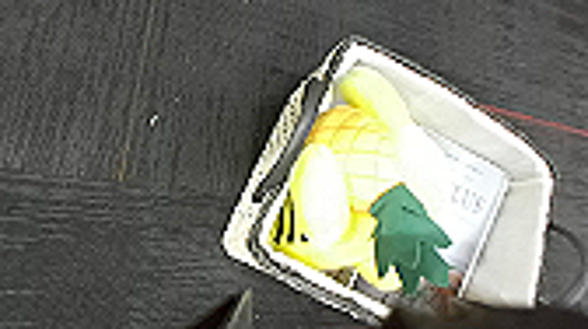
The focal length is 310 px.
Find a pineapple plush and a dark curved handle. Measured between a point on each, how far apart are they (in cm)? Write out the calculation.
Pineapple plush: at (355, 145), depth ~ 26.5 cm
Dark curved handle: at (316, 85), depth ~ 30.2 cm
Gap across the image ~ 6.7 cm
Depth gap = 30.2 - 26.5 = 3.7 cm
Distance = sqrt(gap across the image**2 + depth gap**2) = sqrt(6.7**2 + 3.7**2) = 7.7 cm
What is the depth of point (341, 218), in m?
0.268
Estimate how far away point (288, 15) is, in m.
0.545
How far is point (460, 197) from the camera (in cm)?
47.6
